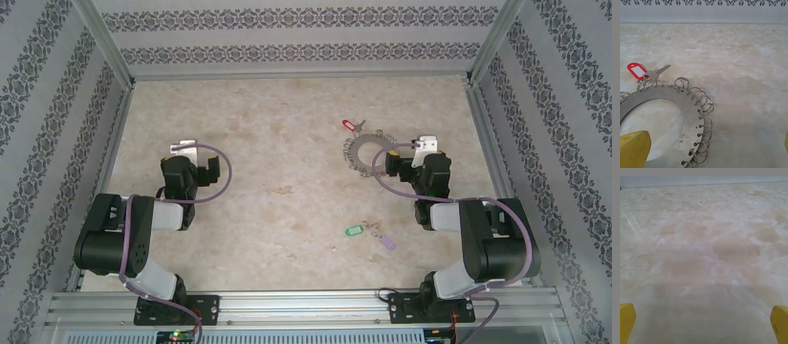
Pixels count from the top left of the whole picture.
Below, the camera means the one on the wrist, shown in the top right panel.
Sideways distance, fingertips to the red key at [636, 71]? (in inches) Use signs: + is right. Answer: -5.8
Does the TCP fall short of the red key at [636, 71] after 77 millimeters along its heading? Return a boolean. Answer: True
